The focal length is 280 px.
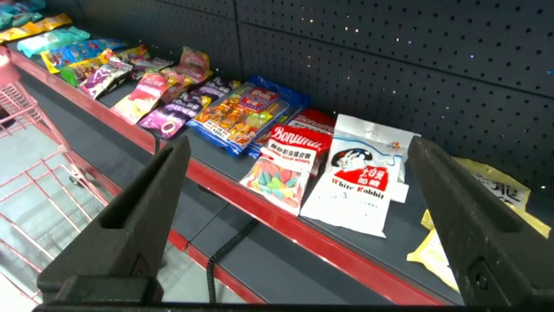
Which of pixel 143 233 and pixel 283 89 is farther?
pixel 283 89

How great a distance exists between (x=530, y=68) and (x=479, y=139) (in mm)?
141

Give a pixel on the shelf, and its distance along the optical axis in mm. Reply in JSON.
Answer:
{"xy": [260, 211], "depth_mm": 523}

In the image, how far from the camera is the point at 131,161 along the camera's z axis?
115.9 cm

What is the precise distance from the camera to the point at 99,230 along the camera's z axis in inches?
2.98

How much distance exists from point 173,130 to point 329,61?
0.376m

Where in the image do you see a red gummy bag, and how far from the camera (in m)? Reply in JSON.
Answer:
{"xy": [281, 165], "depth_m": 0.536}

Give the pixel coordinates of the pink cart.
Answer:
(26, 104)

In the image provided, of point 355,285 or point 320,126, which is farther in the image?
point 355,285

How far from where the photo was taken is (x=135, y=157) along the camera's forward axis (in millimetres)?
1172

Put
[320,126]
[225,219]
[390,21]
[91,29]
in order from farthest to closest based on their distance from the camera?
1. [91,29]
2. [225,219]
3. [320,126]
4. [390,21]

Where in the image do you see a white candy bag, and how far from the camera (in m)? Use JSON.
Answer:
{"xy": [363, 178], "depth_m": 0.493}

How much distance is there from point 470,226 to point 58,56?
3.649 ft

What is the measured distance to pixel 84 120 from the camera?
4.386 feet

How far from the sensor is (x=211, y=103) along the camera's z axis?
0.699 metres

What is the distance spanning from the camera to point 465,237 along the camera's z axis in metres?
0.087

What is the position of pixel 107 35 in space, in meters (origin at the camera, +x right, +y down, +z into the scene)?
(-0.646, -0.465, 1.071)

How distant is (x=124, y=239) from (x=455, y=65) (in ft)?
1.839

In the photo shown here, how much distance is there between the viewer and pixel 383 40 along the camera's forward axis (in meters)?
0.523

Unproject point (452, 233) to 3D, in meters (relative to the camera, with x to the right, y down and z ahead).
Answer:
(0.058, 0.025, 0.095)

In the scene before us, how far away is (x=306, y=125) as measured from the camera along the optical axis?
24.90 inches
